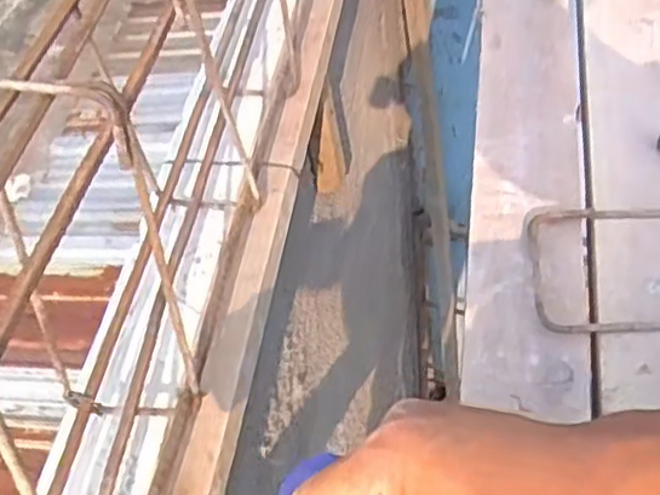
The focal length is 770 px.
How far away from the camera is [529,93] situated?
2.777 feet

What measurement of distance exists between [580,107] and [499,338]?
300 millimetres

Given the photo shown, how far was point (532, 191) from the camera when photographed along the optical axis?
0.770m

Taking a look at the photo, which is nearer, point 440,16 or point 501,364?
point 501,364

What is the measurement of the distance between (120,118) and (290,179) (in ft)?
1.142

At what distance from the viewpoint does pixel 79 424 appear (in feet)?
2.199

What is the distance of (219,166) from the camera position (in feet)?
2.816

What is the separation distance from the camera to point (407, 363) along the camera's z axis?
2.824 m

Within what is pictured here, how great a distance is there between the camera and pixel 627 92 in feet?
2.703

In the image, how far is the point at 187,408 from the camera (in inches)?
25.97

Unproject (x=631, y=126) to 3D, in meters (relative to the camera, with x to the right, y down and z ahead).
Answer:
(0.324, -0.130, 0.800)

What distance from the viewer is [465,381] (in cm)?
66.5

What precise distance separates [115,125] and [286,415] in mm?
661

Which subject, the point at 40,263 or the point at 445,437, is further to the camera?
the point at 40,263

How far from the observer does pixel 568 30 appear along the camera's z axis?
907 millimetres

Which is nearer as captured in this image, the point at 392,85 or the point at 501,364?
the point at 501,364

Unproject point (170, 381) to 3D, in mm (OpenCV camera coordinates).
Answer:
(-143, 120, 729)

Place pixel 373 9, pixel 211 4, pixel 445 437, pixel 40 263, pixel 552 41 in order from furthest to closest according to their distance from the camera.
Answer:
1. pixel 373 9
2. pixel 211 4
3. pixel 552 41
4. pixel 40 263
5. pixel 445 437

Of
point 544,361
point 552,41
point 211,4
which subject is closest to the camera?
point 544,361

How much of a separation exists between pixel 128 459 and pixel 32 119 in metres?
0.320

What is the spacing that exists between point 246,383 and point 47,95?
0.324 metres

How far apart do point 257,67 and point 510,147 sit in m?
0.329

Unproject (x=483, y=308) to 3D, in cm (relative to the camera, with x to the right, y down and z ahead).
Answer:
(14.0, 5.5, 69.9)
